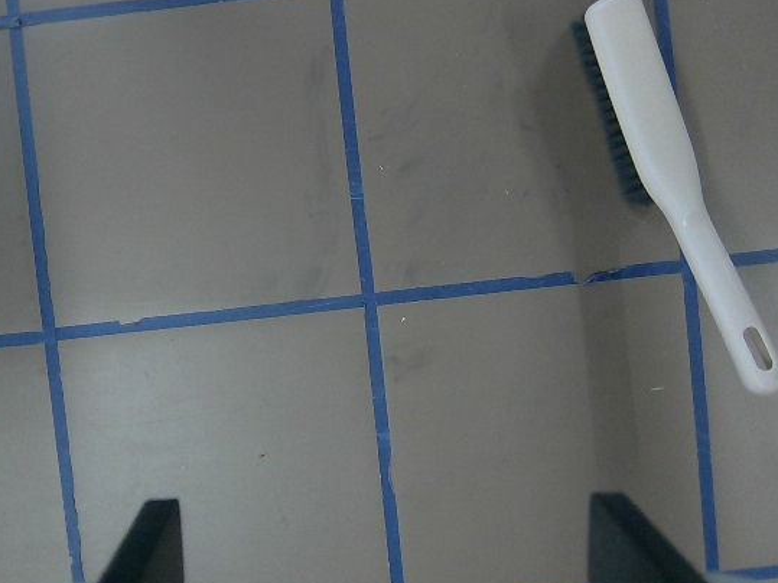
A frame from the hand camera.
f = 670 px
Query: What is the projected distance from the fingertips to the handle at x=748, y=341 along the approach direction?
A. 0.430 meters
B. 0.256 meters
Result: B.
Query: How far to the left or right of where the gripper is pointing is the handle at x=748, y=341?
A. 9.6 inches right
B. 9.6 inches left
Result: A.
